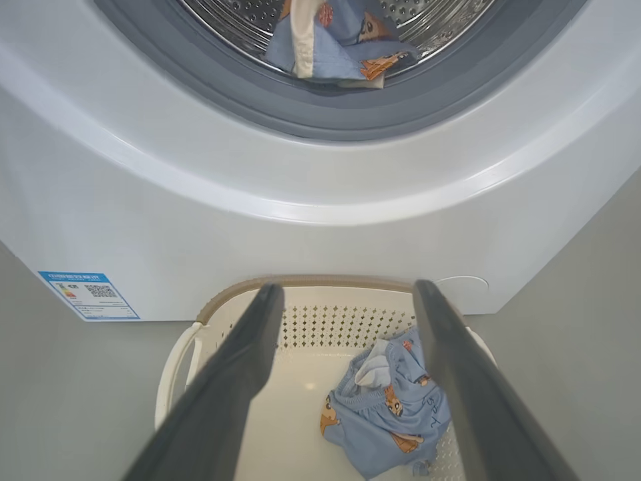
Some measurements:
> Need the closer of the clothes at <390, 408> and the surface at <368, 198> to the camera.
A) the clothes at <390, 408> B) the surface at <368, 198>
B
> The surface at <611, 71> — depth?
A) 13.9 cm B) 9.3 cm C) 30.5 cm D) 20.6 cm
D
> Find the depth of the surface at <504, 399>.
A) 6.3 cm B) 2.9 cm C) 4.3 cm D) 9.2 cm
A
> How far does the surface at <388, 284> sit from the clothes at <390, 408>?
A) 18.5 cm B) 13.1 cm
B
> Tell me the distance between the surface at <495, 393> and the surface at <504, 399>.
0.2 cm
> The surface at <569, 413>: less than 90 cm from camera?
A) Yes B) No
A
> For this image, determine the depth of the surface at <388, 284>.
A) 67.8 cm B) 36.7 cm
B
